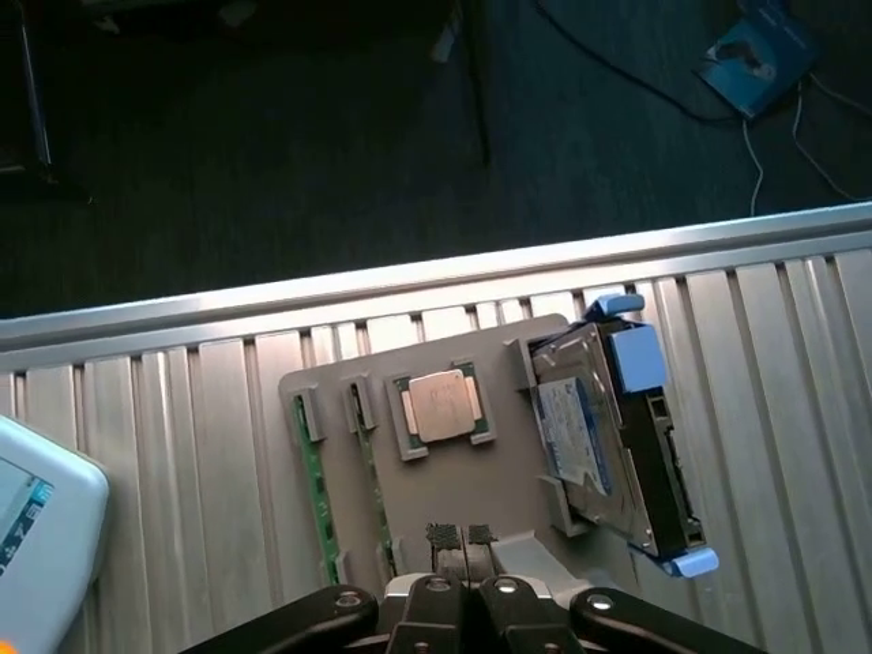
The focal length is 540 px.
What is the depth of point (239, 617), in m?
0.353
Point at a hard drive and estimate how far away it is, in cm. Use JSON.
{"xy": [600, 435], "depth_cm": 25.2}
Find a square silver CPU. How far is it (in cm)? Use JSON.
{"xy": [442, 406], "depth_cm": 35.7}
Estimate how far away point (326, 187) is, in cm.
128.9
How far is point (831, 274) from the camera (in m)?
0.410
